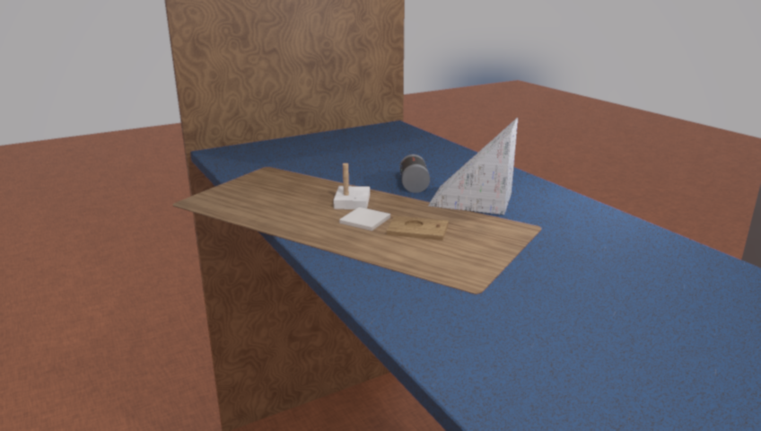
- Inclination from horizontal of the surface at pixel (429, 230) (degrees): 2
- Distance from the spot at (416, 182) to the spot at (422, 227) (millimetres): 203
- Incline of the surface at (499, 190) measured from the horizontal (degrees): 90
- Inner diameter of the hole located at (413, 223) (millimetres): 34
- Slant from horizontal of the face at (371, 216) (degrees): 0
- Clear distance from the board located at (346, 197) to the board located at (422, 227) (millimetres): 75
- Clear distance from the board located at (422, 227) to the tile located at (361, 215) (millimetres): 12
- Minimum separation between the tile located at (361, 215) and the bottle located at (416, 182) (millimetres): 130
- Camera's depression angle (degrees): 23
